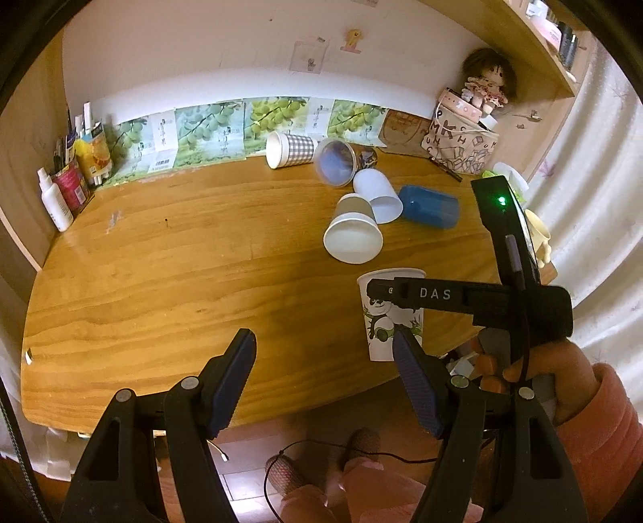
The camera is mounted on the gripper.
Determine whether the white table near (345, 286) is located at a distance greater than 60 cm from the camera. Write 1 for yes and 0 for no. No white table in view.
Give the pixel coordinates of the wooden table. (181, 262)
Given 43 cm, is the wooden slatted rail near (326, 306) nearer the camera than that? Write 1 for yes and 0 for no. No wooden slatted rail in this image.
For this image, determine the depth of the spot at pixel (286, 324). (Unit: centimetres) 26.0
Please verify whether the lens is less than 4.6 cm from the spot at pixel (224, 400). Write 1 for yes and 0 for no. 0
